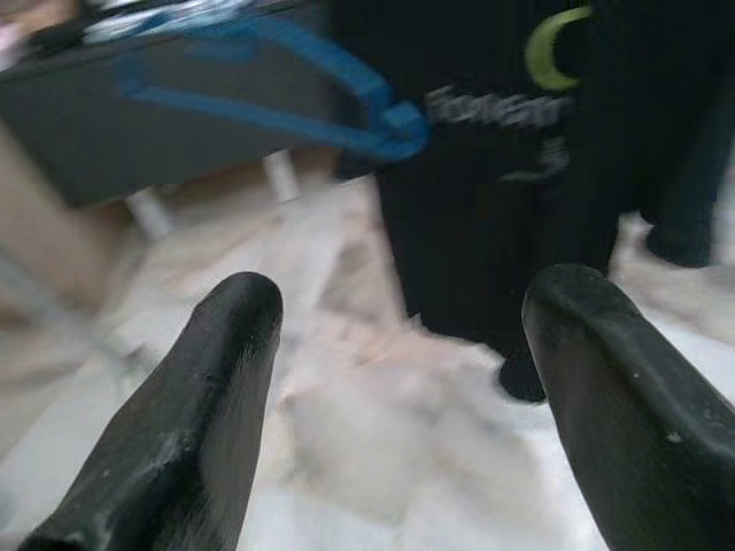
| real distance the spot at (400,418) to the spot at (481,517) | 207 mm |
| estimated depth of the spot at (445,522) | 699 mm |
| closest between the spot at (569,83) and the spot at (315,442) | The spot at (569,83) |
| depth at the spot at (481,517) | 698 mm |
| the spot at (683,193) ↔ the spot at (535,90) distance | 146 mm |
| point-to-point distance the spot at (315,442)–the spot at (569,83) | 691 mm |
